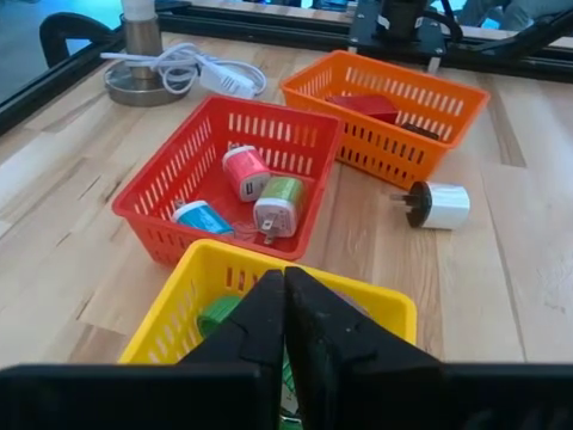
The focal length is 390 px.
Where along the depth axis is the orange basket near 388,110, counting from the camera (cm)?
37.7 cm.

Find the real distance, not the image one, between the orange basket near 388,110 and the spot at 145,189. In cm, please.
24.6 cm.

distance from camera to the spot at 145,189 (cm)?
23.9 cm.

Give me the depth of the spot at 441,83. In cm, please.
36.1 cm.

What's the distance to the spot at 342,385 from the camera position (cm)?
6.2 cm.

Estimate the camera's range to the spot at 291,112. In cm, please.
30.8 cm.

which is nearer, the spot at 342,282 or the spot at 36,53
The spot at 342,282.

